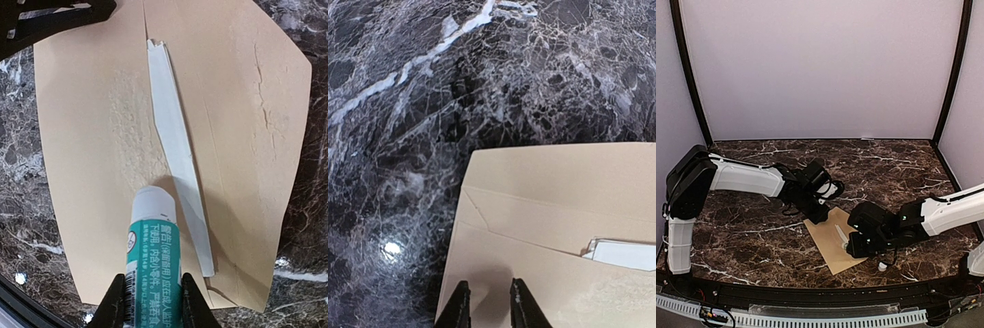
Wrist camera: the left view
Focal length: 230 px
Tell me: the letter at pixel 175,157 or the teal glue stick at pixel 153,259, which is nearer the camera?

The teal glue stick

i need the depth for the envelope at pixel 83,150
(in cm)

Approximately 13.8 cm

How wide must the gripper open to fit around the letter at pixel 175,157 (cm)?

Approximately 1.3 cm

